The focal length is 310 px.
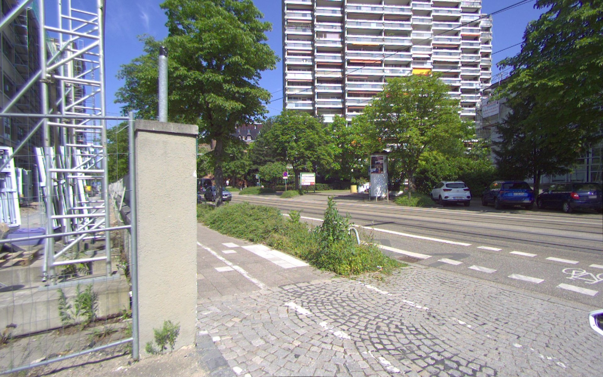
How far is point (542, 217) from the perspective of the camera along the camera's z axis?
12630mm

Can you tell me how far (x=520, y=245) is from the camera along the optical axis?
759 cm

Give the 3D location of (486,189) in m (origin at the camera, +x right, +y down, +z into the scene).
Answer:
(11.23, -0.05, 18.95)

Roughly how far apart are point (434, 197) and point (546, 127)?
7423mm

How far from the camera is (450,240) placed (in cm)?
836

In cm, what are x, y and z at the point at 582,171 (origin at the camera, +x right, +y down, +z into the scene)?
(2377, -158, 2639)

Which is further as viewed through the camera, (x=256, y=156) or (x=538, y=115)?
(x=256, y=156)

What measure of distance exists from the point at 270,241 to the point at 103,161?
4771mm

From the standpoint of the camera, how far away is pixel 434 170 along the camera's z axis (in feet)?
94.1

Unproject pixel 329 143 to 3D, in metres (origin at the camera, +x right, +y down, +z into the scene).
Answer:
(4.10, -7.21, 48.66)

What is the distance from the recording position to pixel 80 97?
5271mm

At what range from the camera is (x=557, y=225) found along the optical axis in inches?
402

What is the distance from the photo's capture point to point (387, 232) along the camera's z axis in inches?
385

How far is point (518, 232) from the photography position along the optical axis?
30.4 feet

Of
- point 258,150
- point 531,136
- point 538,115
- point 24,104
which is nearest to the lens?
point 538,115

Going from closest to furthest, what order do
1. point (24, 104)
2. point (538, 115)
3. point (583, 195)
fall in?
point (583, 195), point (538, 115), point (24, 104)

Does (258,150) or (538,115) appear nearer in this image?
(538,115)

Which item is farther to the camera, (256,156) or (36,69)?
(256,156)

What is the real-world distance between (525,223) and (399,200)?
11475mm

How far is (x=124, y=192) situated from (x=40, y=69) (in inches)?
78.5

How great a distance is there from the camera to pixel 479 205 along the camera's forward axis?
61.9 ft

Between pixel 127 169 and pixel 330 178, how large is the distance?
51.3m

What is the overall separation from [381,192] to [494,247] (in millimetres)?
20076
